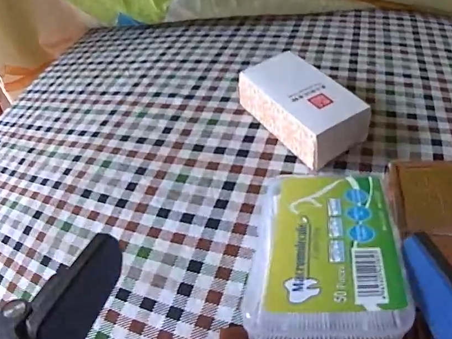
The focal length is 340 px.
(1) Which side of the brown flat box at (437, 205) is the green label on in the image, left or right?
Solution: left
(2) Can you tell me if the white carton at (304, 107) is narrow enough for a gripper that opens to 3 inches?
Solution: yep
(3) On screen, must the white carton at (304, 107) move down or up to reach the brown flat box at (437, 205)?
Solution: down
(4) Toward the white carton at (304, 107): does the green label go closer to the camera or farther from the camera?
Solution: farther
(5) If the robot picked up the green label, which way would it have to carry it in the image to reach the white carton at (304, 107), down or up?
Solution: up
